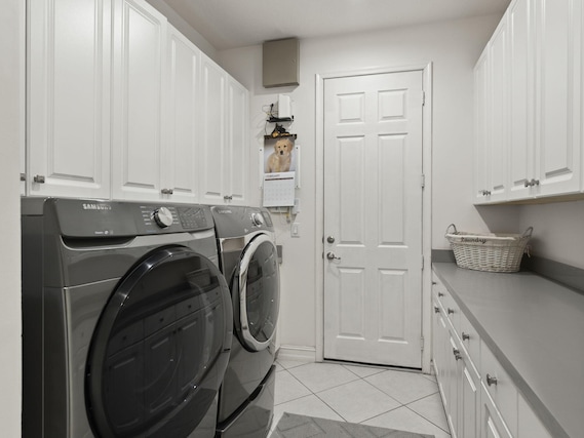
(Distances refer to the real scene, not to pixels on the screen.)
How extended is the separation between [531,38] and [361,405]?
7.07ft

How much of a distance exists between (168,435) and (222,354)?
0.30 m

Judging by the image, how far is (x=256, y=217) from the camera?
1706mm

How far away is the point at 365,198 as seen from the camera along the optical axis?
2657 mm

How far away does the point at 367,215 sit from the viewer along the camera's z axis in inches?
104

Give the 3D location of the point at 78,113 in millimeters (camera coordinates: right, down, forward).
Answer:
(-833, -414, 1352)

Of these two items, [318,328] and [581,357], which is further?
[318,328]

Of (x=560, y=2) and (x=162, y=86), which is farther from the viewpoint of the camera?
(x=162, y=86)

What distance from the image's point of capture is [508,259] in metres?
2.00

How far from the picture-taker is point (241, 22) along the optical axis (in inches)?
100

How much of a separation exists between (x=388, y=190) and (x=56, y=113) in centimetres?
210

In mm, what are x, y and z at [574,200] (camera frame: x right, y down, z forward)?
(1410, -92, 1620)

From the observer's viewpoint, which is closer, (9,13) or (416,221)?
(9,13)

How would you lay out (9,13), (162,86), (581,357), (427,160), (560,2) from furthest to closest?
(427,160) > (162,86) > (560,2) > (581,357) > (9,13)

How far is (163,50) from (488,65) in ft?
6.33

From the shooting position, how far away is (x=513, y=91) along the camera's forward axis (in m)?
1.62

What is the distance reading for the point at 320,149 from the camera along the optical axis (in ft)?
9.04

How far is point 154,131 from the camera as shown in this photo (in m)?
1.77

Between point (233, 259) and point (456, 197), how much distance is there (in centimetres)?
185

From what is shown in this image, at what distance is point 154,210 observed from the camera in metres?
1.01

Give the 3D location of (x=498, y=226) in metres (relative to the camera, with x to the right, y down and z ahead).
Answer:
(1.50, 0.05, 2.38)

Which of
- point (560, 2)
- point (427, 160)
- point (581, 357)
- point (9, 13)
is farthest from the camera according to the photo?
point (427, 160)

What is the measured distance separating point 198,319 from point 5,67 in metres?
0.82
